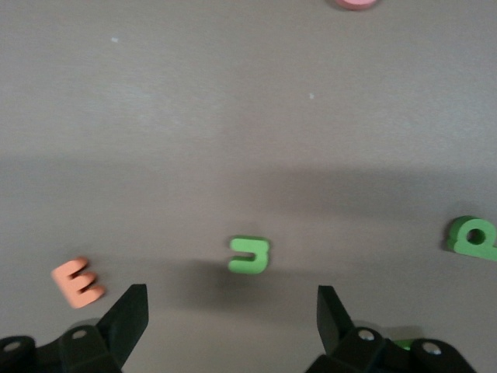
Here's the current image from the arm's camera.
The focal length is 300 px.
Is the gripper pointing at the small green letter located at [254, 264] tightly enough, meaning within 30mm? yes
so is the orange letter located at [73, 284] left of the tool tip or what yes
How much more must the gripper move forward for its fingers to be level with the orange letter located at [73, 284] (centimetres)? approx. 3.7cm
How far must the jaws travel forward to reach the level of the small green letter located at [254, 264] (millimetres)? approx. 32mm
